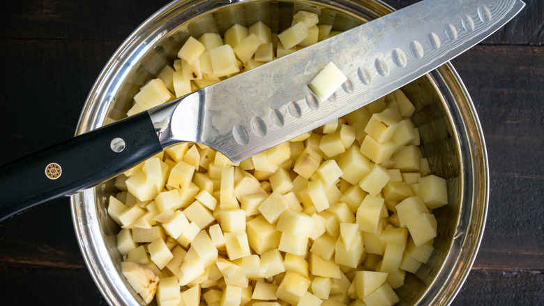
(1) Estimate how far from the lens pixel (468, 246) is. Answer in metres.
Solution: 0.296 m from the camera.
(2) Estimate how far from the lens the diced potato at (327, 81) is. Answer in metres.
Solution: 0.276 m from the camera.
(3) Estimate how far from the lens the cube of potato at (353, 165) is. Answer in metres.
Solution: 0.312 m from the camera.
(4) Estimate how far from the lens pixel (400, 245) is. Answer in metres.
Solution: 0.310 m from the camera.
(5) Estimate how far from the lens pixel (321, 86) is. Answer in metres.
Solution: 0.276 m from the camera.
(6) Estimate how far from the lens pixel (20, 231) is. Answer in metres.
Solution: 0.348 m from the camera.
